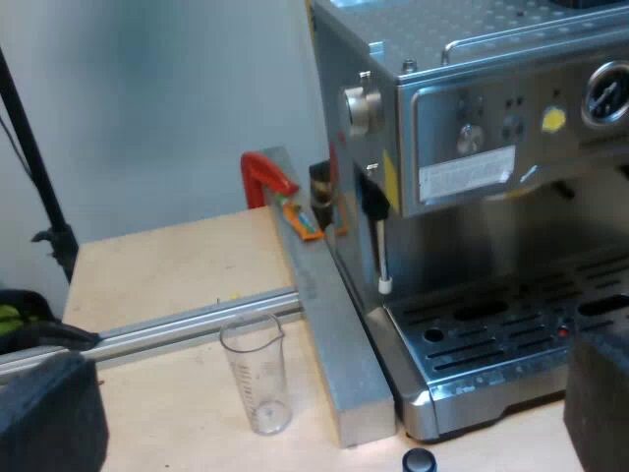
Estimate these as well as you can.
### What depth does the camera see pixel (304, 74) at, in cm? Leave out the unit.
133

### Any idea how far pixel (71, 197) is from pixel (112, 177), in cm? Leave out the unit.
11

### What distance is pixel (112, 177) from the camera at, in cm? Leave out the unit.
138

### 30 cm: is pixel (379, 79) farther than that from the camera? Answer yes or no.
Yes.

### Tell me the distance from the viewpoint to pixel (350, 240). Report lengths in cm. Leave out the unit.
62

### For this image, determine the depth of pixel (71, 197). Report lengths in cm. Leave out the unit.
139

